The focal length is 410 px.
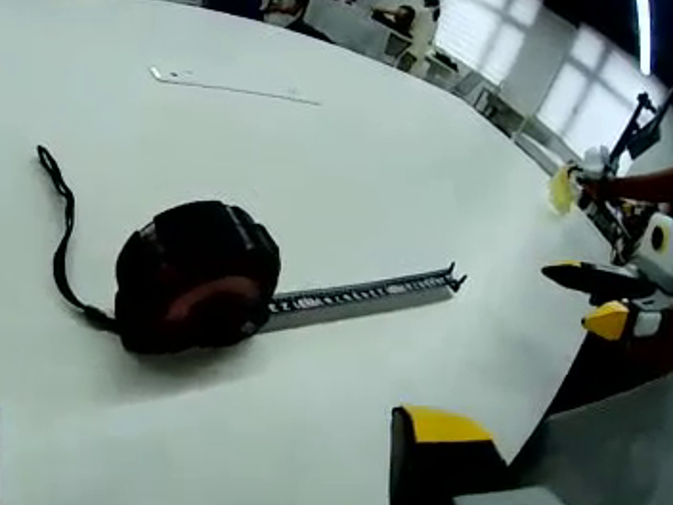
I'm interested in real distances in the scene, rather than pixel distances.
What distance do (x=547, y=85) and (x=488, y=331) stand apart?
18.283ft

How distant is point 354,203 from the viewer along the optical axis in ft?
1.48

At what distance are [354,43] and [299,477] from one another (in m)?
2.02

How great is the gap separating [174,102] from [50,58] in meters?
0.19

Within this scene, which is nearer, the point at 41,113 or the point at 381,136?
the point at 41,113

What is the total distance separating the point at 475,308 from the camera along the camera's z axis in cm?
42.7

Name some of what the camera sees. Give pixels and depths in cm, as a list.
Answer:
- case (197, 274): 17.1 cm

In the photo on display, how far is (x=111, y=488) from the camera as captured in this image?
0.14 meters

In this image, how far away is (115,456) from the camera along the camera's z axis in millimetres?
153

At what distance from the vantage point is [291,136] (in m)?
0.51

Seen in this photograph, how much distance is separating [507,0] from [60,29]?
6.29m

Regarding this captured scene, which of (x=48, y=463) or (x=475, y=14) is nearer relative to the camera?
(x=48, y=463)

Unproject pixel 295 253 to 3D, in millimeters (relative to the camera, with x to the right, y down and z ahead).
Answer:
(-34, 1, 335)

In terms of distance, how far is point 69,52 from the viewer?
16.13 inches

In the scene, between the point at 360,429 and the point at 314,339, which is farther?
the point at 314,339

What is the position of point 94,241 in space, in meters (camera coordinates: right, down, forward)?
(-0.158, -0.006, 0.231)

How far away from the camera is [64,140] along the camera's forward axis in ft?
0.93

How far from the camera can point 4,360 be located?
14.7 centimetres
